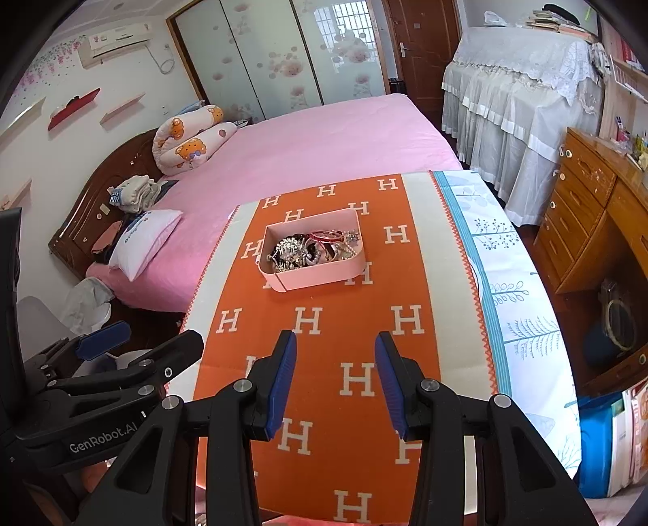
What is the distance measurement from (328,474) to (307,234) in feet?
1.32

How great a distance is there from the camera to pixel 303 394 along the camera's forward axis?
1.012 feet

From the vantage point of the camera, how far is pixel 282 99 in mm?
2220

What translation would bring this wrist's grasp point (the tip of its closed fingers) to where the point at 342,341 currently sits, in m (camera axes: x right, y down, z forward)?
(0.011, 0.053, 0.215)

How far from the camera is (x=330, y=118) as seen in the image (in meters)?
1.41

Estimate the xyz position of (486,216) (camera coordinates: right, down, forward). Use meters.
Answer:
(0.305, -0.125, 0.425)

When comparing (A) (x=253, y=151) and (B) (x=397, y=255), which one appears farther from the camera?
(A) (x=253, y=151)

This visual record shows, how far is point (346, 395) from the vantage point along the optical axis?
296 millimetres

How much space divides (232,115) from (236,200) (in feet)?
7.58

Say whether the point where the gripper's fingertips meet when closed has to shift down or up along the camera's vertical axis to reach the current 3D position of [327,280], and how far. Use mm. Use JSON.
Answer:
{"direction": "up", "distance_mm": 33}

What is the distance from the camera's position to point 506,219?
1.343ft

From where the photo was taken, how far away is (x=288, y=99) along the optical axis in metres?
2.23

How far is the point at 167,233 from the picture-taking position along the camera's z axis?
0.93m

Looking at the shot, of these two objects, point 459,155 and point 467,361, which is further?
point 459,155

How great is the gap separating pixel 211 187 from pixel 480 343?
134.4 cm

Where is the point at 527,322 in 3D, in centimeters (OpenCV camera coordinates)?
(28.6, 6.5, 28.5)

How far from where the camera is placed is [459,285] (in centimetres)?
35.1

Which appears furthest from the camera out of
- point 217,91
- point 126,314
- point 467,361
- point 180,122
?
point 217,91

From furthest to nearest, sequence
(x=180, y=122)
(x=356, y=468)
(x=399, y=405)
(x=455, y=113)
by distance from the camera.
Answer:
(x=455, y=113) → (x=180, y=122) → (x=356, y=468) → (x=399, y=405)

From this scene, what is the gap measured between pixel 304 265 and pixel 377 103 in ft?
5.39

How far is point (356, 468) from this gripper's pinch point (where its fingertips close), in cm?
21.8

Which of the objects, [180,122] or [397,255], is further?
[180,122]

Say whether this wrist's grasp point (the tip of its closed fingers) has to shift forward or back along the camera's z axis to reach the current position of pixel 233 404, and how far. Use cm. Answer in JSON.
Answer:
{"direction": "back", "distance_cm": 6.1}

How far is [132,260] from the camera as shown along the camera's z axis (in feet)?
2.59

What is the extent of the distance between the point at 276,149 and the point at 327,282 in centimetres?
114.0

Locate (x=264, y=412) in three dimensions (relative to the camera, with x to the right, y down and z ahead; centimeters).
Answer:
(-2.2, 4.3, 7.0)

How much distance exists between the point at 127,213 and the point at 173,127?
72.5cm
